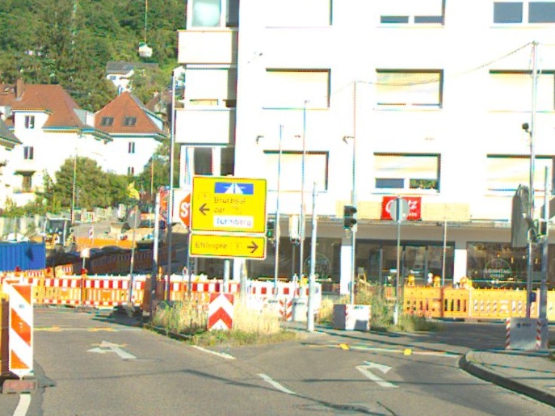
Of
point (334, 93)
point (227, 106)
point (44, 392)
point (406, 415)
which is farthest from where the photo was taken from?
point (227, 106)

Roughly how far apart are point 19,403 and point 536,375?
777 cm

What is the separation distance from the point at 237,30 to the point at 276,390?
3556 cm

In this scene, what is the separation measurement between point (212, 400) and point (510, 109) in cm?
3472

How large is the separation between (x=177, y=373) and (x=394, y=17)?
32333 millimetres

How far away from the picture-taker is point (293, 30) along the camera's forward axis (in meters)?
49.9

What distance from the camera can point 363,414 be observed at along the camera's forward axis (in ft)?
46.1

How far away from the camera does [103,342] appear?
26000 millimetres

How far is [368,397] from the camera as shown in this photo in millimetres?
15898

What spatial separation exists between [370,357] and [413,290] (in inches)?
758

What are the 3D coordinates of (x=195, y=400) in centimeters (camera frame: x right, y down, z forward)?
(-98, 217, 1537)

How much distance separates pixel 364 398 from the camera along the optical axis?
51.7 feet

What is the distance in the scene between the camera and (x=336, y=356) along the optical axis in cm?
2343

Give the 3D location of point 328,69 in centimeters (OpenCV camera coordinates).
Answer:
(192, -502, 4960)

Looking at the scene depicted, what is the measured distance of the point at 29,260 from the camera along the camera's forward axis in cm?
5762

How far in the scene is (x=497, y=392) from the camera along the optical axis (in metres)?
17.2

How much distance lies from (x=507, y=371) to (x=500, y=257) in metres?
33.6

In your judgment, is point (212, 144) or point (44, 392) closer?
point (44, 392)

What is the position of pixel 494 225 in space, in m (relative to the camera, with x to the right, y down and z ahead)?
(7.79, 0.62, 46.83)

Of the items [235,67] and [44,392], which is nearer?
[44,392]

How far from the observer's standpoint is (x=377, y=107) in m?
49.4

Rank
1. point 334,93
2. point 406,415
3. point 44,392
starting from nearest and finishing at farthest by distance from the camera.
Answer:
point 406,415, point 44,392, point 334,93

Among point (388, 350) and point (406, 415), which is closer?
point (406, 415)
